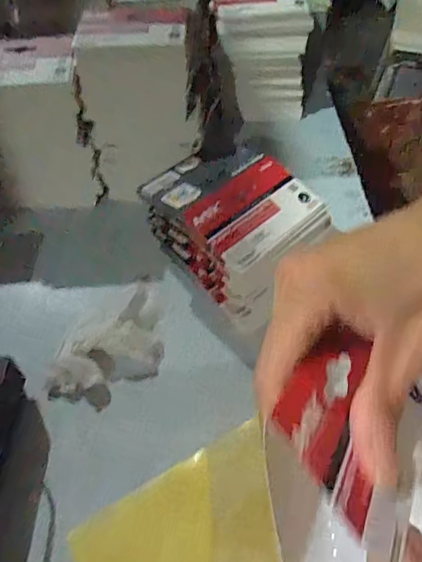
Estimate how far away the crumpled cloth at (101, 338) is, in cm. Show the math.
Opposite edges: (48, 398), (160, 311)
Physical size ≈ 11.8 cm
Size in pixels = sqrt((160 - 48)^2 + (398 - 311)^2) = 142 px
Focal length ≈ 480 px
Depth = focal length * physical size / size in pixels = 480 * 11.8 / 142 = 39.9 cm
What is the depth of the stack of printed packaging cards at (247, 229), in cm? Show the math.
Opposite edges: (138, 188), (264, 327)
Physical size ≈ 16.4 cm
Size in pixels = sqrt((264 - 138)^2 + (327 - 188)^2) = 188 px
Depth = focal length * physical size / size in pixels = 480 * 16.4 / 188 = 41.9 cm
